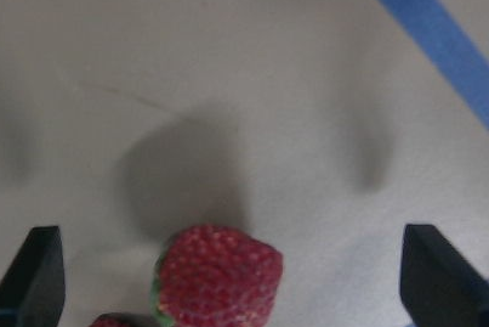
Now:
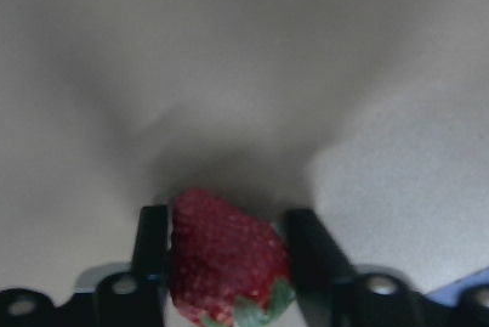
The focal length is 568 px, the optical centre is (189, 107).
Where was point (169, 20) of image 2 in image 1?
[56, 186]
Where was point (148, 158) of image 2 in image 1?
hidden
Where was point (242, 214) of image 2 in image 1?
out of view
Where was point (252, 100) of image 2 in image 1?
[134, 243]
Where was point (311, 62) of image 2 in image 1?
[176, 211]
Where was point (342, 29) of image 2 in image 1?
[197, 185]
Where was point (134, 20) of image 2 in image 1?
[27, 188]
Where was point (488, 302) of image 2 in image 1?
on the gripper
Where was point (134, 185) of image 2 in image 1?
hidden
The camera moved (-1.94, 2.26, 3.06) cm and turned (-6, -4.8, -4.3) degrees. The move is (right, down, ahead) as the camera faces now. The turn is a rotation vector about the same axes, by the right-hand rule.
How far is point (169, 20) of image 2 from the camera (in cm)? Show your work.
Same point in image 1: (56, 186)
Lens distortion: small
Corrected for the turn = (56, 186) rotated by (6, 4.8, 4.3) degrees = (103, 117)
Disparity in y = 117 - 20 = 97 px
Pixels from centre = 117 - 107 = 10 px
Depth = (focal length * move down - pixels from centre * move ahead) / disparity = (568 * 2.26 - 10 * 3.06) / 97 = (1283.68 - 30.6) / 97 = 1253.08 / 97 = 12.9 cm
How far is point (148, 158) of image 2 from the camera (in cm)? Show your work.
Same point in image 1: hidden, so can't triangulate
Depth: about 14.8 cm
